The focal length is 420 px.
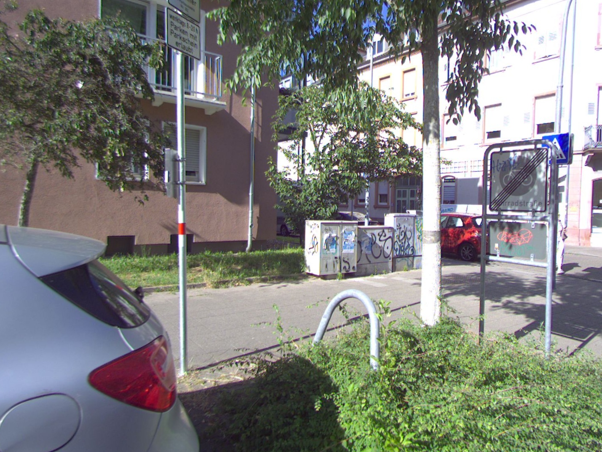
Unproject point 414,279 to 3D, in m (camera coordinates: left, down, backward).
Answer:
(-2.32, 1.06, -8.43)

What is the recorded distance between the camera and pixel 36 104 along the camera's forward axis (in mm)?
6226

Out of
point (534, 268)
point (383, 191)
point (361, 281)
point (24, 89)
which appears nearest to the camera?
point (24, 89)

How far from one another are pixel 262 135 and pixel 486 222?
325 inches

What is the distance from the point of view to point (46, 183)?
8861mm

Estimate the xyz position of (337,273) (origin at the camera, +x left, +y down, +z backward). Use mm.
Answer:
(-744, 903, -8379)

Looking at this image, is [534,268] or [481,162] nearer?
[534,268]

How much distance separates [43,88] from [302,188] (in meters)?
5.42

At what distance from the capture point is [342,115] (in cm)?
433

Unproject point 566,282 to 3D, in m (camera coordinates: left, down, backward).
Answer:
(-5.75, 1.18, -8.66)

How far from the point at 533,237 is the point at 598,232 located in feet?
9.08

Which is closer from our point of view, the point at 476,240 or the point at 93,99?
the point at 93,99

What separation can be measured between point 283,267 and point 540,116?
57.7 feet

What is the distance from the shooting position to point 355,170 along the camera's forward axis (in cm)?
1012

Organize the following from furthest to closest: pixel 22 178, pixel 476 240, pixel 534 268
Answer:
1. pixel 476 240
2. pixel 534 268
3. pixel 22 178

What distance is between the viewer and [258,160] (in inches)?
453

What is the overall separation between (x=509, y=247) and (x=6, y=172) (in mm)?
17613

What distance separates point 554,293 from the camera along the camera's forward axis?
7441 millimetres

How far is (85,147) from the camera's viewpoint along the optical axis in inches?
264

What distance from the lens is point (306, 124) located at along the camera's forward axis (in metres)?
9.10

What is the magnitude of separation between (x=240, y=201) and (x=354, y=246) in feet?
13.1

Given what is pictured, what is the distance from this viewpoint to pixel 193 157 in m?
10.9

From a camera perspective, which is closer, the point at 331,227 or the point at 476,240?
the point at 331,227
